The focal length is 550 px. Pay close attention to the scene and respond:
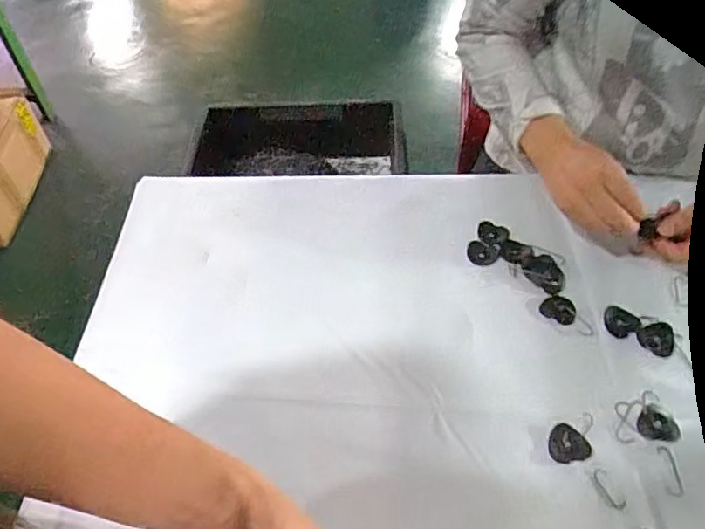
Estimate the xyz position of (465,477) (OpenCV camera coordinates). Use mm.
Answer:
(100, 189, 491)

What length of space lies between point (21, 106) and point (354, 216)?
53.32 inches

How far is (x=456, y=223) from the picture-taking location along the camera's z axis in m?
0.67

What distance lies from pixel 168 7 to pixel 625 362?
2441 millimetres

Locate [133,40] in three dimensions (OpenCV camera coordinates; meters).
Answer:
(-0.838, -0.858, 2.127)

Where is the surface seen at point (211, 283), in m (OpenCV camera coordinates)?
(-0.161, 0.021, 0.633)

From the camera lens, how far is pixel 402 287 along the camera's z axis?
0.62 metres

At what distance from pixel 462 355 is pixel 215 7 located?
2.01 metres

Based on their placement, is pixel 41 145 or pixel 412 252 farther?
pixel 41 145

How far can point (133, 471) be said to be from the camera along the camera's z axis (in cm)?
29.0

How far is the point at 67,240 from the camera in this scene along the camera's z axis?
1553 mm

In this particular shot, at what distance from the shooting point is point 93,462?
0.28 metres

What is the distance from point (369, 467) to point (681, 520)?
0.26 metres

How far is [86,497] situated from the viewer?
0.29 m

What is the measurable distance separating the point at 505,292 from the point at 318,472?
0.28 m

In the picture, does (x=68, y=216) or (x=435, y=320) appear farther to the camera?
(x=68, y=216)

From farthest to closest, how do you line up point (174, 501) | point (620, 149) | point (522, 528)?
point (620, 149), point (522, 528), point (174, 501)

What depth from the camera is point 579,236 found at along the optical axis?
0.62 metres

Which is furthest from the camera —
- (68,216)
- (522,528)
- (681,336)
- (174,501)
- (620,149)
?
(68,216)

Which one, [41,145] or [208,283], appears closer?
[208,283]

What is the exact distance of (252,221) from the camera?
69.1 centimetres

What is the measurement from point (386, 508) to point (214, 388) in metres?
0.20

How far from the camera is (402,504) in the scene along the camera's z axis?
477mm
